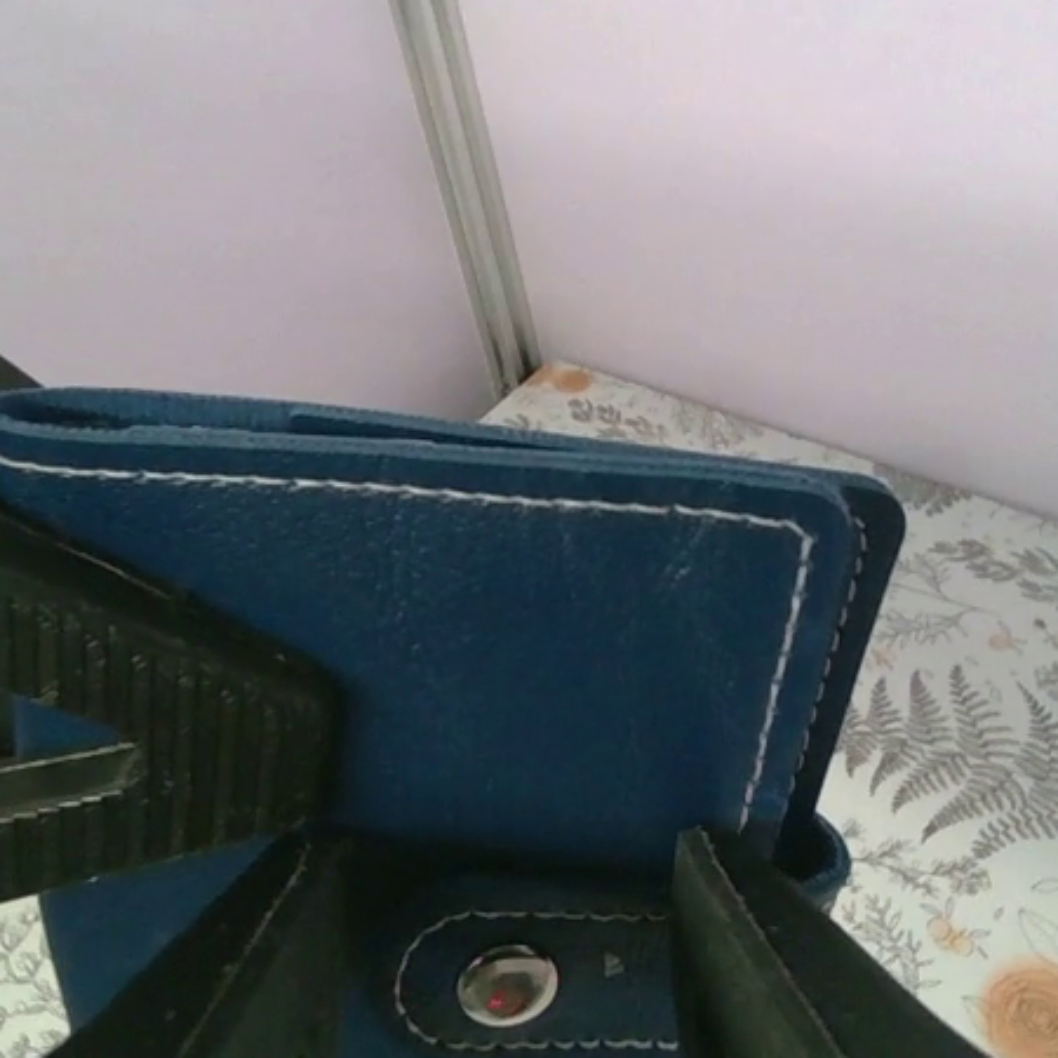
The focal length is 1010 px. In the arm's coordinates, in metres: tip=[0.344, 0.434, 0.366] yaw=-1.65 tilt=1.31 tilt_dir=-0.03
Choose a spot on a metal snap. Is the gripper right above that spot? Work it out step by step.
Metal snap: at (506, 988)
Spot straight below the gripper: (520, 887)
Error right in the picture ~ -0.002 m
Error up in the picture ~ -0.007 m
Picture right, in the arm's axes = (cos(yaw), sin(yaw)) = (cos(-1.65), sin(-1.65)) = (-0.079, -0.997)
Picture up, in the arm's axes = (-sin(yaw), cos(yaw)) = (0.997, -0.079)
Move = error right * picture right + error up * picture up = -0.002 * (-0.079, -0.997) + (-0.007) * (0.997, -0.079) = (-0.007, 0.003) m
New position = tip + move = (0.344, 0.434) + (-0.007, 0.003) = (0.337, 0.437) m
Distance to move = sqrt((-0.007)**2 + 0.003**2) = 0.008 m
Lined up (within 0.02 m)? 0.008 < 0.02, so yes
